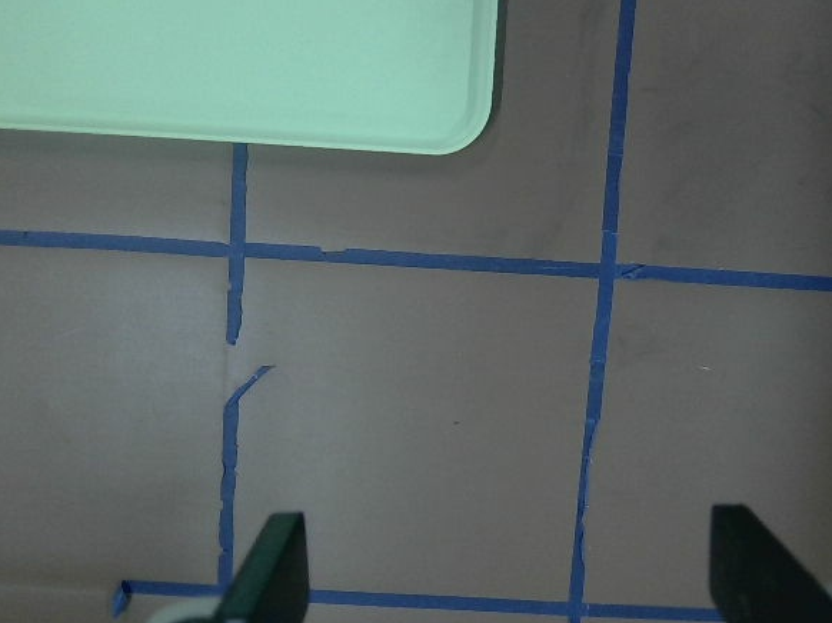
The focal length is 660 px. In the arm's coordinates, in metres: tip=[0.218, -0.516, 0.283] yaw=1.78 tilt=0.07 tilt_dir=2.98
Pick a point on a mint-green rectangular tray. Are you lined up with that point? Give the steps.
Mint-green rectangular tray: at (319, 43)
Going straight down, the gripper lands at: (466, 358)
Gap right in the image ≈ -0.087 m
Gap up in the image ≈ 0.202 m
Image right, in the arm's axes = (cos(yaw), sin(yaw)) = (cos(1.78), sin(1.78)) = (-0.208, 0.978)
Image up, in the arm's axes = (-sin(yaw), cos(yaw)) = (-0.978, -0.208)
Move = gap right × image right + gap up × image up = -0.087 × (-0.208, 0.978) + 0.202 × (-0.978, -0.208) = (-0.179, -0.127) m
Target = tip + move = (0.218, -0.516) + (-0.179, -0.127) = (0.039, -0.643) m
Distance to move = √((-0.179)² + (-0.127)²) = 0.219 m
Lined up (within 0.02 m)? 0.219 ≥ 0.02, so no
